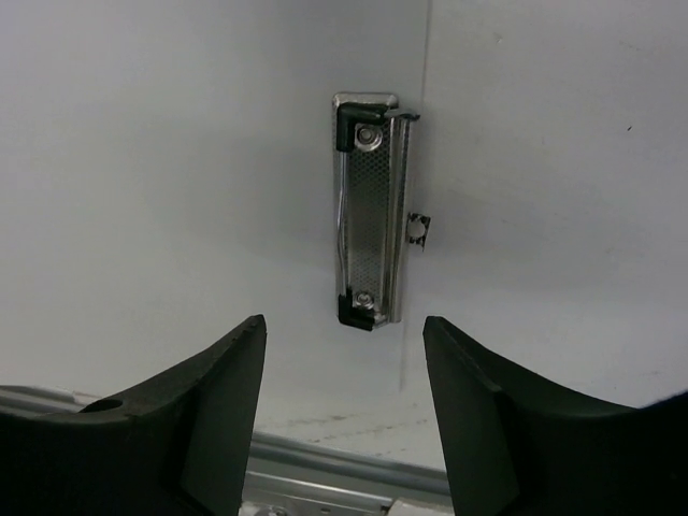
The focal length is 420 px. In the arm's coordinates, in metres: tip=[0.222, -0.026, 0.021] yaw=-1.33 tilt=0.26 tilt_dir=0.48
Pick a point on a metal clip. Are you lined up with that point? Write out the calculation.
Metal clip: pixel (371, 126)
Going straight down, the gripper lands at: (349, 270)
Offset right in the picture ≈ 0.008 m
Offset up in the picture ≈ 0.062 m
Picture right, in the arm's axes = (cos(yaw), sin(yaw)) = (cos(-1.33), sin(-1.33)) = (0.238, -0.971)
Picture up, in the arm's axes = (-sin(yaw), cos(yaw)) = (0.971, 0.238)
Move = offset right × picture right + offset up × picture up = 0.008 × (0.238, -0.971) + 0.062 × (0.971, 0.238) = (0.062, 0.007) m
Target = tip + move = (0.222, -0.026) + (0.062, 0.007) = (0.284, -0.019) m
Length of the move = √(0.062² + 0.007²) = 0.062 m
Lined up (within 0.02 m)? 0.062 ≥ 0.02, so no
